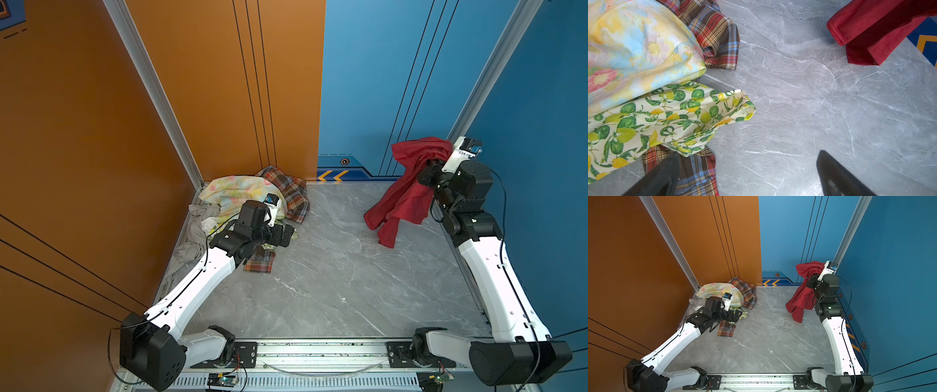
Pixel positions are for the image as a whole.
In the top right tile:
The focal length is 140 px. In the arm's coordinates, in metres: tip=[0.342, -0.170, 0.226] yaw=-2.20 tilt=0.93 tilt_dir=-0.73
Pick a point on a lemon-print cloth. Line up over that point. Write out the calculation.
Lemon-print cloth: pixel (662, 116)
Going straight down, the gripper lands at: (733, 154)
Error right in the picture ≈ -0.124 m
Error up in the picture ≈ 0.056 m
Picture right, in the arm's axes = (cos(yaw), sin(yaw)) = (cos(-2.20), sin(-2.20)) = (-0.589, -0.808)
Picture up, in the arm's axes = (-sin(yaw), cos(yaw)) = (0.808, -0.589)
Move = error right × picture right + error up × picture up = -0.124 × (-0.589, -0.808) + 0.056 × (0.808, -0.589) = (0.118, 0.067) m
Target = tip + move = (0.342, -0.170) + (0.118, 0.067) = (0.460, -0.103) m
Distance to move = √(0.118² + 0.067²) = 0.136 m
Lined up to begin with (within 0.02 m)? 0.136 ≥ 0.02, so no
